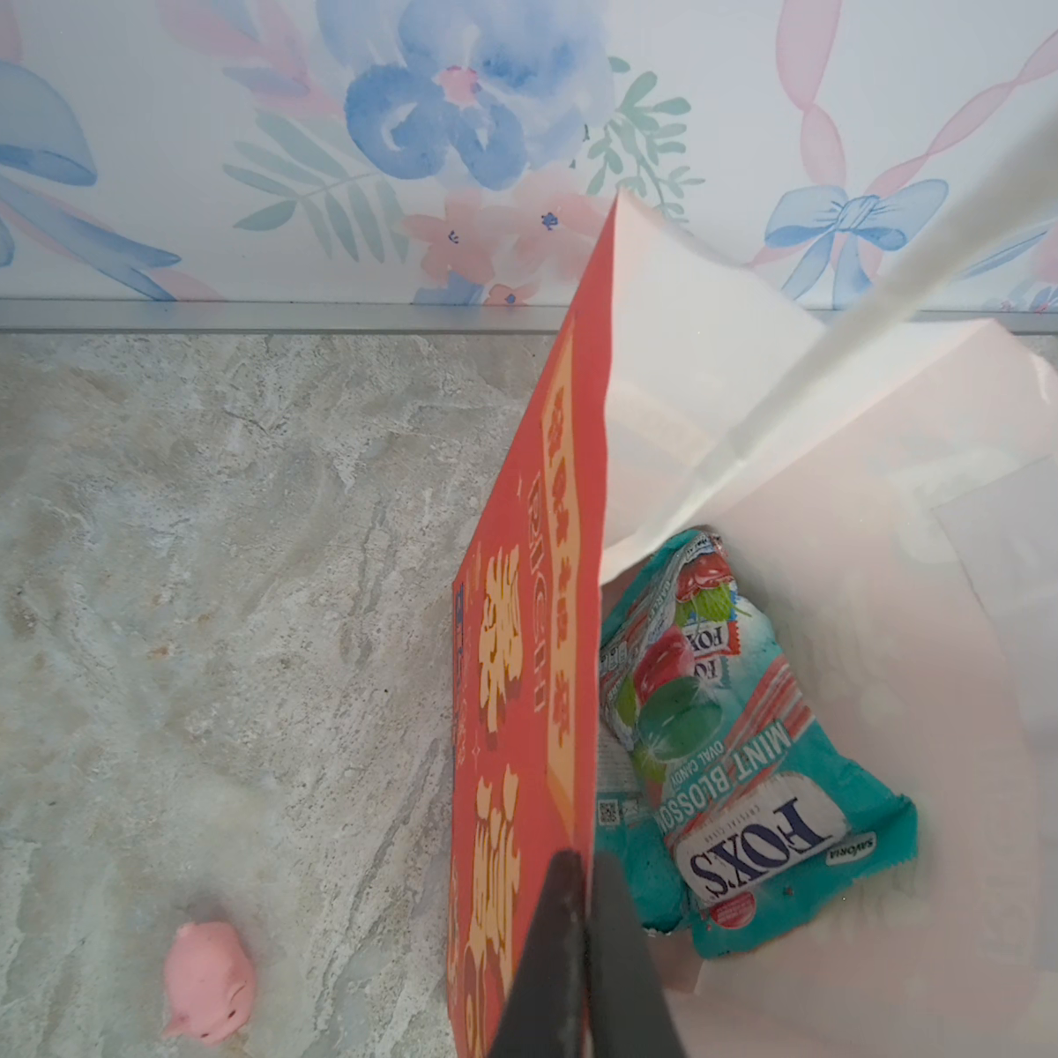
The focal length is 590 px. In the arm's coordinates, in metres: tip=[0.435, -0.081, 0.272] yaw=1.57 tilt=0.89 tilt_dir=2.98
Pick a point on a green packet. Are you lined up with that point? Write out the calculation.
Green packet: at (778, 821)
Going straight down, the gripper lands at: (497, 839)
Offset right in the picture: about 0.102 m
Offset up in the picture: about 0.008 m
Picture right, in the arm's axes = (cos(yaw), sin(yaw)) = (cos(1.57), sin(1.57)) = (0.001, 1.000)
Picture up, in the arm's axes = (-sin(yaw), cos(yaw)) = (-1.000, 0.001)
Move = offset right * picture right + offset up * picture up = 0.102 * (0.001, 1.000) + 0.008 * (-1.000, 0.001) = (-0.008, 0.102) m
Target = tip + move = (0.435, -0.081) + (-0.008, 0.102) = (0.427, 0.021) m
Distance to move = sqrt((-0.008)^2 + 0.102^2) = 0.102 m
Lined up (within 0.02 m)? 0.102 >= 0.02, so no
